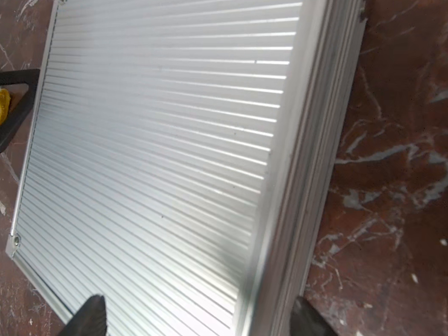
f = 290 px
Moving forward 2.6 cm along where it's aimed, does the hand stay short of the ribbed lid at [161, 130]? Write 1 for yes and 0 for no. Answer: 1
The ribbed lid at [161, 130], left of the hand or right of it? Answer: Left
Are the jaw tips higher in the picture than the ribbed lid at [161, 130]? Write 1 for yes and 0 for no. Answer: 0
